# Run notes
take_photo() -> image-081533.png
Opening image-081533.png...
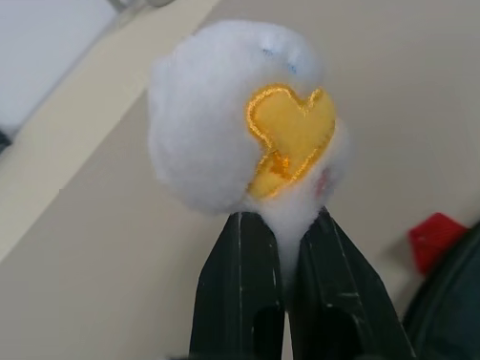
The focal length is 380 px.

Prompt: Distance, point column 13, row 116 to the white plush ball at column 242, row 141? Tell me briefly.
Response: My estimate is 54.7 centimeters.

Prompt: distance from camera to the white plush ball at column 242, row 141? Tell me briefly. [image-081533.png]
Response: 7.6 centimeters from the camera.

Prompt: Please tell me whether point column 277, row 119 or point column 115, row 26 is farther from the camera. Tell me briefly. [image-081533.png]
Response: Point column 115, row 26, by depth.

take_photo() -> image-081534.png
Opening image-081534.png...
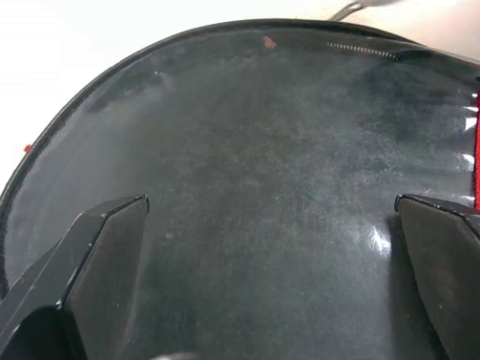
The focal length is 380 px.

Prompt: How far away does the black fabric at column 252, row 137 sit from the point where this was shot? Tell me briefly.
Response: Approximately 13.4 centimeters.

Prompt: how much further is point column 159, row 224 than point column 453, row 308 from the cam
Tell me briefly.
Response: About 3.9 centimeters further away.

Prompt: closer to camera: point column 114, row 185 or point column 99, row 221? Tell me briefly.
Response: The closer one is point column 99, row 221.

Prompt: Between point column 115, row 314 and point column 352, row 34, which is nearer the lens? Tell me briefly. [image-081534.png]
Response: Looks like point column 115, row 314.

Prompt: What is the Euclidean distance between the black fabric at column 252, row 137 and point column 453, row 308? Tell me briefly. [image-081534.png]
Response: roughly 8.1 centimeters

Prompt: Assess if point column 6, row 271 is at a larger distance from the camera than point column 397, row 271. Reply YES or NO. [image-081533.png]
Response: YES

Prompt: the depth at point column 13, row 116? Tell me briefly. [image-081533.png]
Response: About 51.8 centimeters from the camera.

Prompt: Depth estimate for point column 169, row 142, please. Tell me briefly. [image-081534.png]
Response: 13.5 centimeters or so.

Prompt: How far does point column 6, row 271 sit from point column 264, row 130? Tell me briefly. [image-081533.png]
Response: 37.1 centimeters or so.

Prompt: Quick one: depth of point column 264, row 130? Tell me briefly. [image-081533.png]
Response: Close to 7.6 centimeters.

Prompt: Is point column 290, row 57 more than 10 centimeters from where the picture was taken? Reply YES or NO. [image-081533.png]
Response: NO

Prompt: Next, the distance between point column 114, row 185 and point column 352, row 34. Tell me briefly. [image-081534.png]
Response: Close to 11.2 centimeters.

